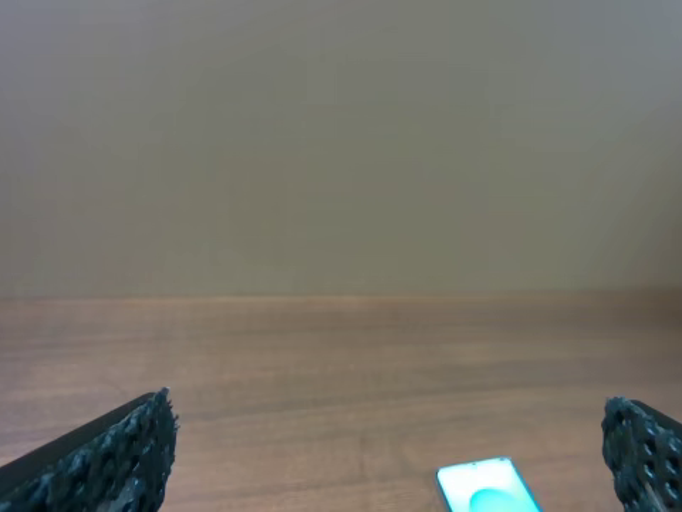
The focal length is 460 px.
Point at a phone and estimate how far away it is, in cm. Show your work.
Position in the image: (480, 484)
Edge pixels: (439, 484), (524, 484)
Size in the image = 524 - 439 = 85 px
Physical size ≈ 7.0 cm
Depth = focal length × physical size / size in the image = 460 × 7.0 / 85 = 37.9 cm
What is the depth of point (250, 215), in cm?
60.7
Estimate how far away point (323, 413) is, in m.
0.443
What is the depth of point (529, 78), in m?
0.617
